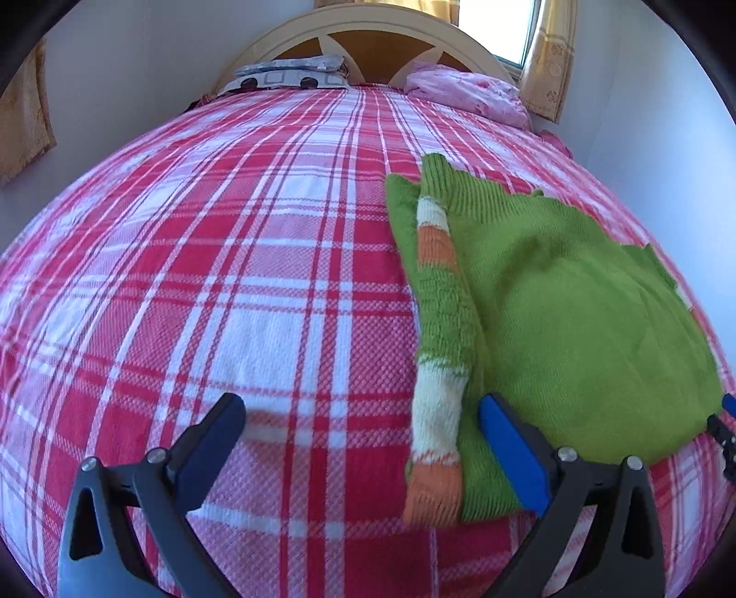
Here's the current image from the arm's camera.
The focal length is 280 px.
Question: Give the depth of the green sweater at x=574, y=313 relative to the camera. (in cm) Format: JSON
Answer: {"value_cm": 13.5}

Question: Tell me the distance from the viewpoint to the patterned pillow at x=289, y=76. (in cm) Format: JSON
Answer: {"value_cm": 88.0}

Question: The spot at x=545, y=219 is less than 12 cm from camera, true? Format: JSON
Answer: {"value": false}

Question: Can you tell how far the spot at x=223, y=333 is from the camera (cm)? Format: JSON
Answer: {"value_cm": 13.0}

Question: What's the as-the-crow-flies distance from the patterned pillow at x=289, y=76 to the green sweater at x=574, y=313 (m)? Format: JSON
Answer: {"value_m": 1.359}

